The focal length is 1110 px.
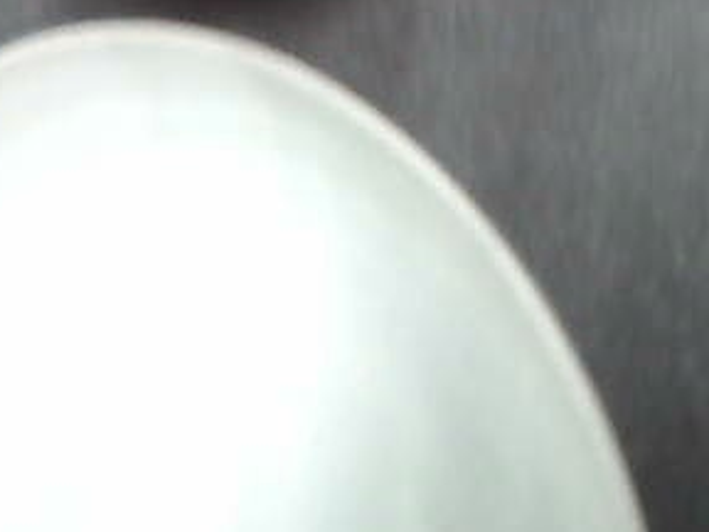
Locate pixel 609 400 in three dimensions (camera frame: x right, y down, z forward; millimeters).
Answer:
(38, 20, 162)

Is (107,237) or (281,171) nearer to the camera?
(281,171)

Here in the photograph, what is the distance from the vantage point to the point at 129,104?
0.207m

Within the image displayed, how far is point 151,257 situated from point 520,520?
8.7 centimetres

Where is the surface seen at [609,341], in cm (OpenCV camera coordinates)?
(3.8, 1.1, 16.2)

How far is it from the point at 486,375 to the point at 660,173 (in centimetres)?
4.1

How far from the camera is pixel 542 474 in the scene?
16.5 cm

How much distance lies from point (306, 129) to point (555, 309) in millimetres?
54

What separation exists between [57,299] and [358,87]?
0.075 meters

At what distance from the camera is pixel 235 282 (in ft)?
0.668

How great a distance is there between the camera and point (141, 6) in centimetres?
22.2

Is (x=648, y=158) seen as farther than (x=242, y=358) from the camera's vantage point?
No

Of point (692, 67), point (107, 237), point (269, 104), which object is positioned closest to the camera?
point (692, 67)

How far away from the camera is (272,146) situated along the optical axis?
0.649 ft

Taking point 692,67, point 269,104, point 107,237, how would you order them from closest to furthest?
point 692,67 → point 269,104 → point 107,237

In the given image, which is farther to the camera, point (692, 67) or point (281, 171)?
point (281, 171)

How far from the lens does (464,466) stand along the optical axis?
6.85 inches

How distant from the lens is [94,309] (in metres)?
0.221

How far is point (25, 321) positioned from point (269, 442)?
60mm

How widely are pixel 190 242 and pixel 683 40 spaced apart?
9.5cm

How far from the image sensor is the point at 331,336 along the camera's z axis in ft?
0.629

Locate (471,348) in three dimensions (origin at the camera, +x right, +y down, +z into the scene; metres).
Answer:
(0.018, 0.013, 0.175)

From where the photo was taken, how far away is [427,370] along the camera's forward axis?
0.180 m
